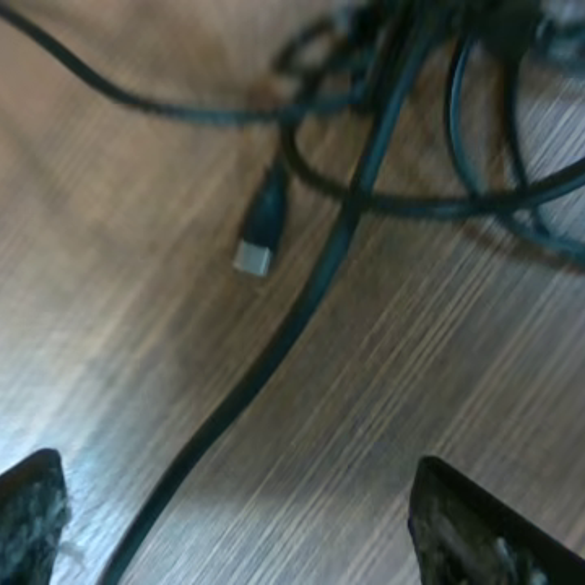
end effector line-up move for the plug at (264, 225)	0.6 centimetres to the right and 2.6 centimetres up
